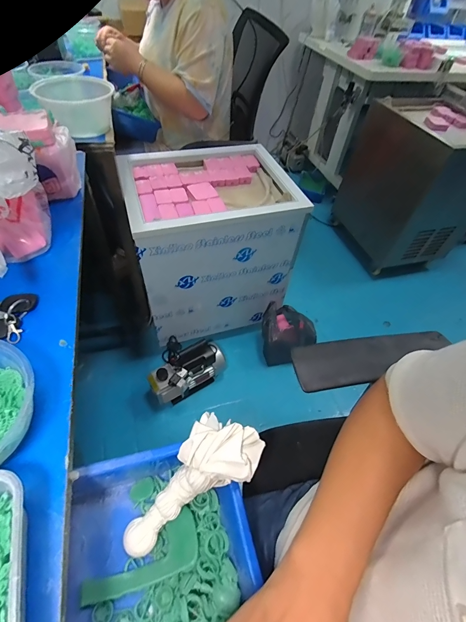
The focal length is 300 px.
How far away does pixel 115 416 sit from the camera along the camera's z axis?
964 mm

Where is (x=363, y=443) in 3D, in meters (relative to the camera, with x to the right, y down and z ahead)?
(0.124, 0.126, 0.285)

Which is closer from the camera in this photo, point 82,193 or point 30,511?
point 30,511

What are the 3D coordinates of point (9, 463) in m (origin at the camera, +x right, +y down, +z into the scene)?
(-0.203, 0.138, 0.272)

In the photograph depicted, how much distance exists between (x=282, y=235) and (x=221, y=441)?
67.2 cm

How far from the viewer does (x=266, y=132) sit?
2097 mm

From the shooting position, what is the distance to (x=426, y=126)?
1207mm

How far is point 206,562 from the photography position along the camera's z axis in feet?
1.160

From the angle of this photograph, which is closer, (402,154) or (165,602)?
(165,602)

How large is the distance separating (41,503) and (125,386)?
824 mm

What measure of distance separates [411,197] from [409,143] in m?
0.248

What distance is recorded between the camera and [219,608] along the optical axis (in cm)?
32.2

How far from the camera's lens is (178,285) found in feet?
2.997

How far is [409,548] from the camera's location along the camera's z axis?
0.200 metres

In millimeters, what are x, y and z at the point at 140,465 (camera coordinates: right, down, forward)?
(-111, 185, 359)

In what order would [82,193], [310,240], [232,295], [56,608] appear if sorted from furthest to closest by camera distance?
1. [310,240]
2. [232,295]
3. [82,193]
4. [56,608]

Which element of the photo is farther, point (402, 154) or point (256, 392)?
point (402, 154)

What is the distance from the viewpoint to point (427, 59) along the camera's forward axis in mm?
1375

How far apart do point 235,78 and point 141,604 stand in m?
1.575

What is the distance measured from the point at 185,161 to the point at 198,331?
59.4cm

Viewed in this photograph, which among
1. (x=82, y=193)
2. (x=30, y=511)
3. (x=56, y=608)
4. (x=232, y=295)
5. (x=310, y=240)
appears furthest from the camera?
(x=310, y=240)

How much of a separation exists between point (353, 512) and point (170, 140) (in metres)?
1.199

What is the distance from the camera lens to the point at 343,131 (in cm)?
178.5
